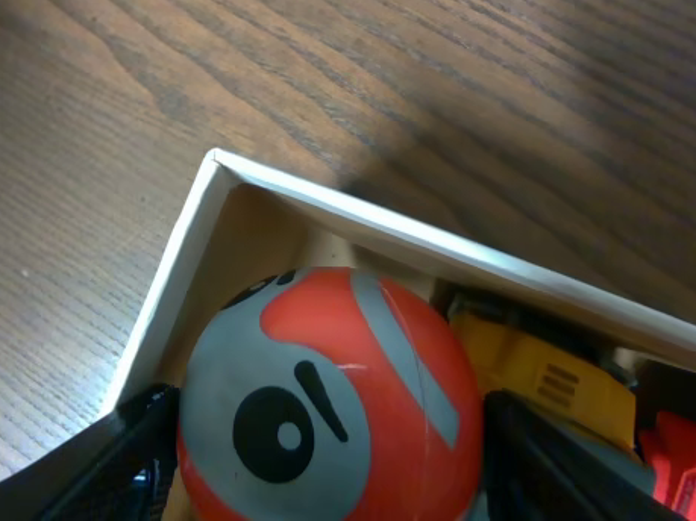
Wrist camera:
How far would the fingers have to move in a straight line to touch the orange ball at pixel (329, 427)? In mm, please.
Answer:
18
